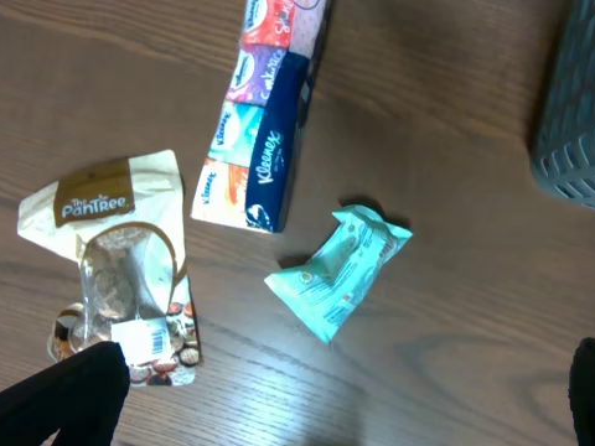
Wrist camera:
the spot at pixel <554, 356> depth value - 0.366 meters.
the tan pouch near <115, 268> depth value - 0.380 meters.
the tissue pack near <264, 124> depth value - 0.341 meters.
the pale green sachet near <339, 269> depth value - 0.351 meters.
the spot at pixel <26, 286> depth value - 0.417 meters.
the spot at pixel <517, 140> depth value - 0.382 meters.
